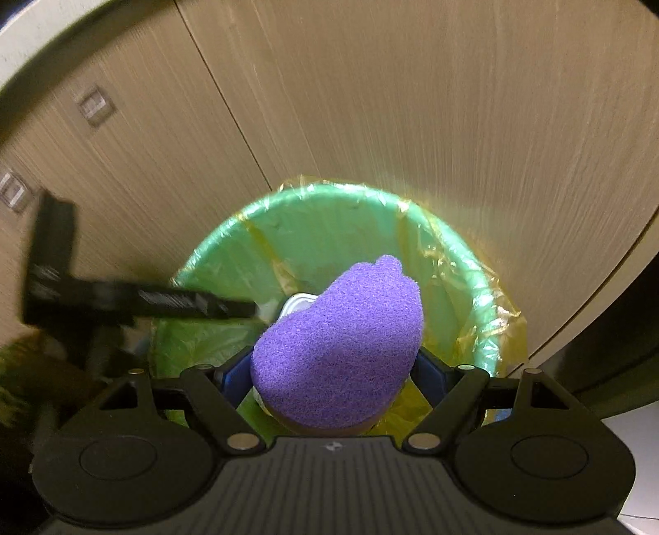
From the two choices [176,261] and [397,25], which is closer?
[397,25]

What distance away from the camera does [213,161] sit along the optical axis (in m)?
0.314

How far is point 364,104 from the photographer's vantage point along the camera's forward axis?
242mm

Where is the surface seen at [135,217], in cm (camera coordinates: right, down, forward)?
(-22.0, -6.6, 28.0)

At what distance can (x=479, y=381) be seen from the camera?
0.080 metres

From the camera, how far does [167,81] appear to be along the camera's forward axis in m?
0.223

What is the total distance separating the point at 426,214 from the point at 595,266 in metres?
0.169

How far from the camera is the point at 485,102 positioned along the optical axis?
0.531 ft

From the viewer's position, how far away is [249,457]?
5.1cm

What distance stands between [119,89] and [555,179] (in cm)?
37.3

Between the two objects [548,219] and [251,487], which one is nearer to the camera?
[251,487]

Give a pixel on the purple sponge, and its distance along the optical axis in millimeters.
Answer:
(342, 342), 116 millimeters

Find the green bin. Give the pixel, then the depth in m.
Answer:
(214,255), 0.345 m

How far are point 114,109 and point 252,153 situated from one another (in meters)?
0.178

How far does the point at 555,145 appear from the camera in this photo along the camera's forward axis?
5.74 inches

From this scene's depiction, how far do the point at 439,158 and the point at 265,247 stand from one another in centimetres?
23.4

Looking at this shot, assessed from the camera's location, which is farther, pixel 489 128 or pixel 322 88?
pixel 322 88

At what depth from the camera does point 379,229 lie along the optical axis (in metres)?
0.338

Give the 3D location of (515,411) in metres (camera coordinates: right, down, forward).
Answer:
(0.044, 0.033, 0.060)
